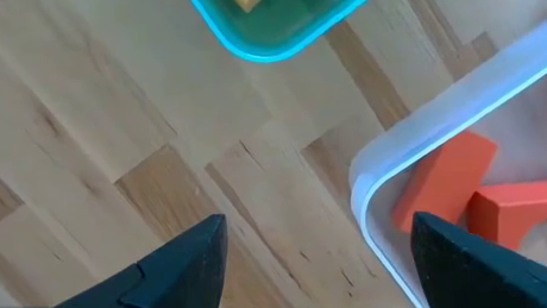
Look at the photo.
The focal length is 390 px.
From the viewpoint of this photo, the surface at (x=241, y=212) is 0.21 meters away.
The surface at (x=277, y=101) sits 0.20 meters from the camera.
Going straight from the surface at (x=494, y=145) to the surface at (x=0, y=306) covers 0.29 meters.
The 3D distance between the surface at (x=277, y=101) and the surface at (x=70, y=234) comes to 0.13 meters.
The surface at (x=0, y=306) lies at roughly 0.22 meters from the camera.
